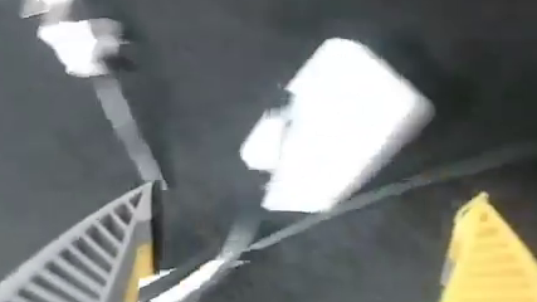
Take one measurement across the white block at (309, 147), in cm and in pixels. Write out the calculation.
True size ≈ 6.4 cm
Opposite edges: (264, 193), (390, 67)
Apparent size = √((390 − 264)² + (193 − 67)²) = 178 px
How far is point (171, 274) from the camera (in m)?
0.235
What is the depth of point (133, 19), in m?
0.264
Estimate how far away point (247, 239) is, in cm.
21.6
